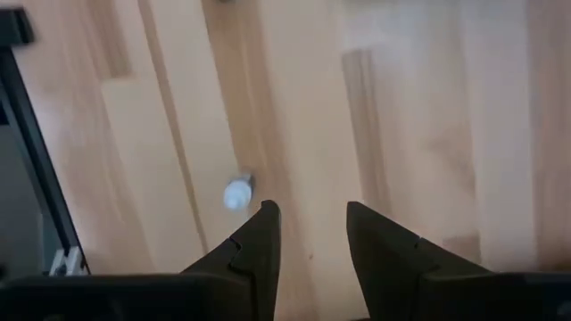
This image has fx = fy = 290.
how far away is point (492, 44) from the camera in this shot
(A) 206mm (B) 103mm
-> (A)
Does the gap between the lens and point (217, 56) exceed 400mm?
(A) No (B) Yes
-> (A)
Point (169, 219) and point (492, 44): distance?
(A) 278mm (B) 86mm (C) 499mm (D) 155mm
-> (A)
